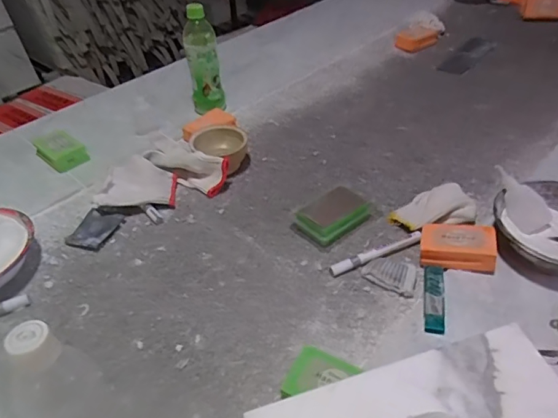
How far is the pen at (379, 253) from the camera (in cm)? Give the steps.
Edges: (329, 272), (421, 234)
Physical span parallel to the image plane ≈ 13.7 cm
Apparent span = √((421 - 329)² + (272 - 234)²) = 100 px
Focal length ≈ 470 px
Distance from the camera = focal length · physical span / apparent span = 470 · 13.7 / 100 = 64.4 cm
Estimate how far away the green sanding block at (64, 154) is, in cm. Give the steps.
Edges: (42, 159), (80, 141)
Physical span parallel to the image plane ≈ 7.6 cm
Apparent span = √((80 - 42)² + (159 - 141)²) = 42 px
Distance from the camera = focal length · physical span / apparent span = 470 · 7.6 / 42 = 85.0 cm
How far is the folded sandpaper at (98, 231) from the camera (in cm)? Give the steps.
Edges: (65, 242), (124, 216)
Physical span parallel to the image plane ≈ 9.8 cm
Apparent span = √((124 - 65)² + (242 - 216)²) = 64 px
Distance from the camera = focal length · physical span / apparent span = 470 · 9.8 / 64 = 72.0 cm
